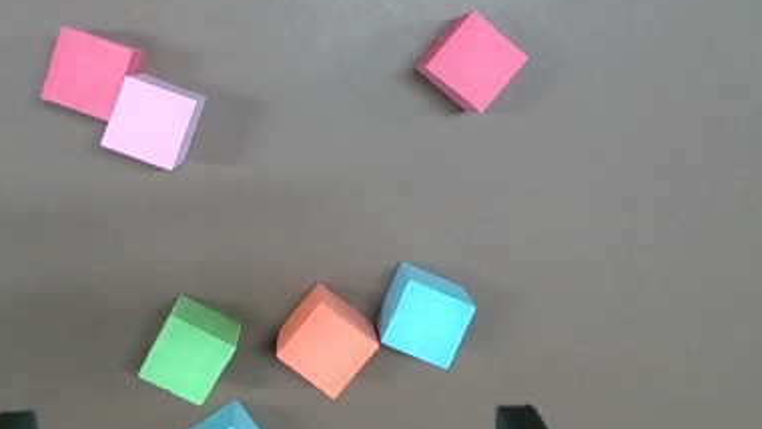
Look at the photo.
With the green block near (193, 347) as the fixed target, is the pink block near (470, 63) moved down or up in the image?
A) down
B) up
A

Left or right: which way does the orange block near (327, 341) travel to reach the pink block near (470, 63) in this shot?
A) left
B) right
B

Does the orange block near (327, 341) span less than 1.8 inches in width?
A) No
B) Yes
A

